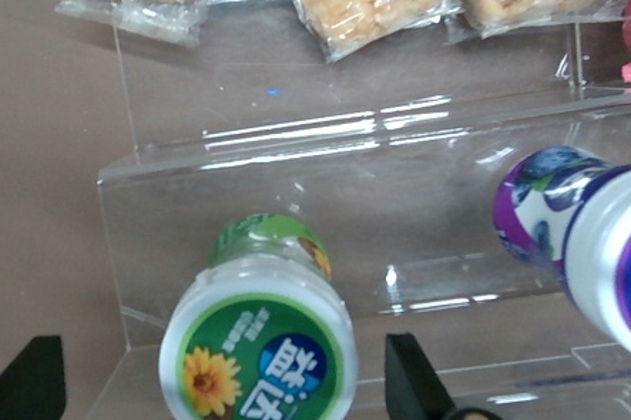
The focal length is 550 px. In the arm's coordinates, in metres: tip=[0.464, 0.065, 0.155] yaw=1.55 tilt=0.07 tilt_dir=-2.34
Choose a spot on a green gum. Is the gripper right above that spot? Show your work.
Green gum: at (258, 356)
Going straight down, the gripper lands at: (229, 340)
Offset right in the picture: about 0.009 m
Offset up in the picture: about -0.002 m
Picture right, in the arm's axes = (cos(yaw), sin(yaw)) = (cos(1.55), sin(1.55)) = (0.021, 1.000)
Picture up, in the arm's axes = (-sin(yaw), cos(yaw)) = (-1.000, 0.021)
Move = offset right * picture right + offset up * picture up = 0.009 * (0.021, 1.000) + (-0.002) * (-1.000, 0.021) = (0.002, 0.009) m
New position = tip + move = (0.464, 0.065) + (0.002, 0.009) = (0.466, 0.074) m
Length of the move = sqrt(0.002^2 + 0.009^2) = 0.009 m
Lined up (within 0.02 m)? 0.009 < 0.02, so yes
